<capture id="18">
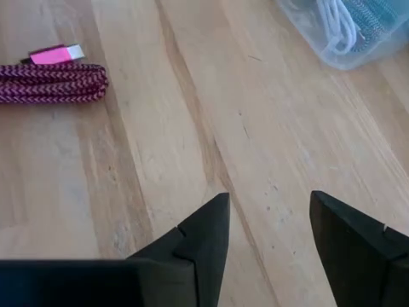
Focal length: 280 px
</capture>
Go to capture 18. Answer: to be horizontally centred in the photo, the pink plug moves right.
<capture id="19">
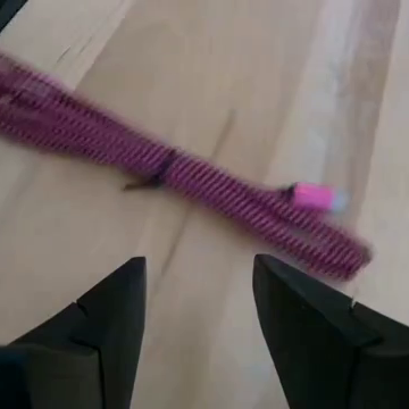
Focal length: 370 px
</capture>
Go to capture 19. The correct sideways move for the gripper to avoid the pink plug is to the left.
